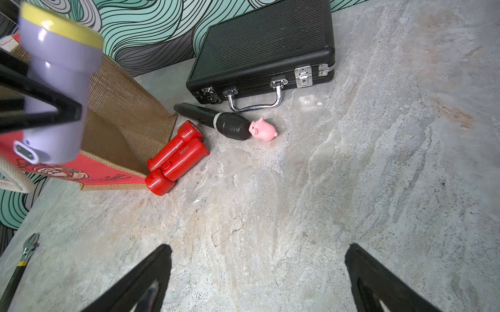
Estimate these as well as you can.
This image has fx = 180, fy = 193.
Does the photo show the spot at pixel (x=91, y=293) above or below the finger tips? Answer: below
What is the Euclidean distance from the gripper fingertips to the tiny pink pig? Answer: 221 mm
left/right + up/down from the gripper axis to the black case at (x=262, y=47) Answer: 13 mm right; 110 mm up
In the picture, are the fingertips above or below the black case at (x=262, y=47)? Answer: below
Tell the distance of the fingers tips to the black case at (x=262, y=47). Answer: 352 mm
